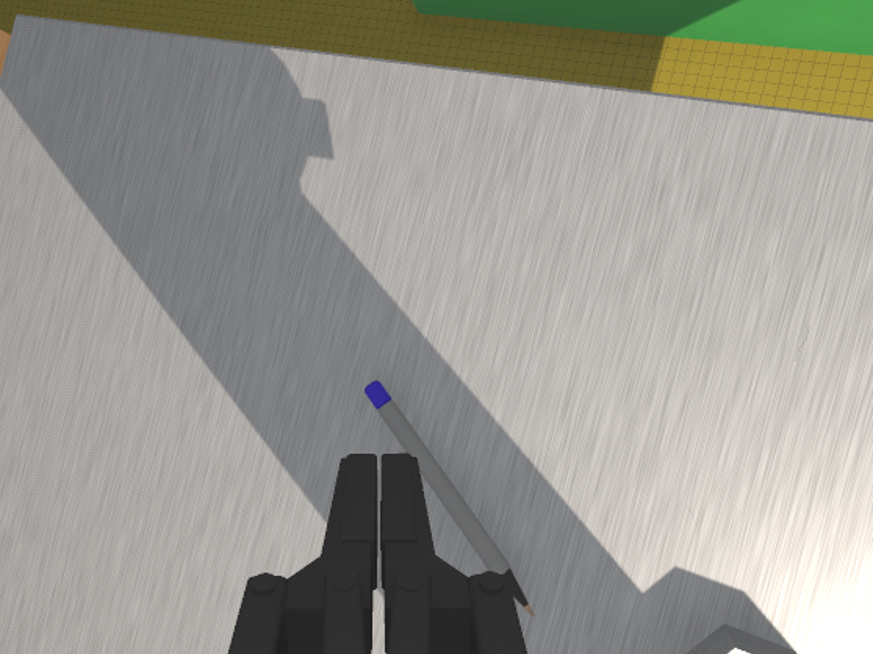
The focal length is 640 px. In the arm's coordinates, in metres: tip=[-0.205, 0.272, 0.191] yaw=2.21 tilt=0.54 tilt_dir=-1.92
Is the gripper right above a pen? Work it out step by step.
Pen: at (443, 488)
Spot straight below the gripper: (461, 432)
Offset right in the image ≈ -0.006 m
Offset up in the image ≈ -0.021 m
Image right, in the arm's axes = (cos(yaw), sin(yaw)) = (cos(2.21), sin(2.21)) = (-0.597, 0.803)
Image up, in the arm's axes = (-sin(yaw), cos(yaw)) = (-0.803, -0.597)
Move = offset right × image right + offset up × image up = -0.006 × (-0.597, 0.803) + (-0.021) × (-0.803, -0.597) = (0.020, 0.008) m
Goal = tip + move = (-0.205, 0.272) + (0.020, 0.008) = (-0.185, 0.280) m
Length of the move = √(0.020² + 0.008²) = 0.022 m
Lined up (within 0.02 m)? 0.022 ≥ 0.02, so no
